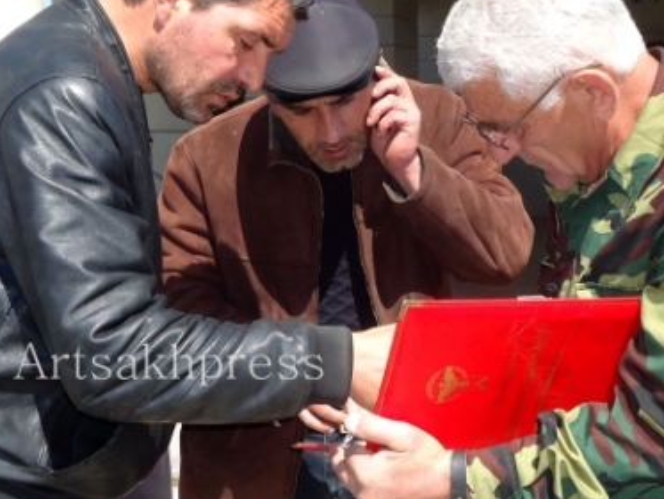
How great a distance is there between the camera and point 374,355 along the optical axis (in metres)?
1.65

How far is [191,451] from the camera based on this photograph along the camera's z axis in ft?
7.38

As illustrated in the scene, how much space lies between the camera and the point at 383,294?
2.17 meters

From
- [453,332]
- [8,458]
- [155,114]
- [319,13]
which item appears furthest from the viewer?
[155,114]

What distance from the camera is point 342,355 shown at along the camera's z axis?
159cm

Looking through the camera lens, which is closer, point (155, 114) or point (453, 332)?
point (453, 332)

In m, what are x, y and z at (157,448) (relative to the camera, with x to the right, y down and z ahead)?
(-0.31, 0.36, 1.83)

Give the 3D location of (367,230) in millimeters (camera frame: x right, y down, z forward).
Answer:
(77, -40, 2174)

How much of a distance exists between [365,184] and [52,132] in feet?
2.69

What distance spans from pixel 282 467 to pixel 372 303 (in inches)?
15.6

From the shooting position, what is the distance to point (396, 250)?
2.18 metres

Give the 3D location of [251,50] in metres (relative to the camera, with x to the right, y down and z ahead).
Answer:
(-0.14, -0.35, 1.79)

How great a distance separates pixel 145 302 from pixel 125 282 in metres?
0.04

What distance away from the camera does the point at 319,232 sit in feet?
7.18

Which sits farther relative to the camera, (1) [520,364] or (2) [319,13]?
(2) [319,13]

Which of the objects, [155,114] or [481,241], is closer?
[481,241]

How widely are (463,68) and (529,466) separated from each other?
57 centimetres

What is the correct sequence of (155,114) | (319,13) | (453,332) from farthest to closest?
(155,114) > (319,13) > (453,332)

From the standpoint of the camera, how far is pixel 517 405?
4.87 feet

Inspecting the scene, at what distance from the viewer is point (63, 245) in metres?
1.46

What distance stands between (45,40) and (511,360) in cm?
88

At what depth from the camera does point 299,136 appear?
6.85 ft

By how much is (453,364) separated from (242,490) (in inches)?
35.7
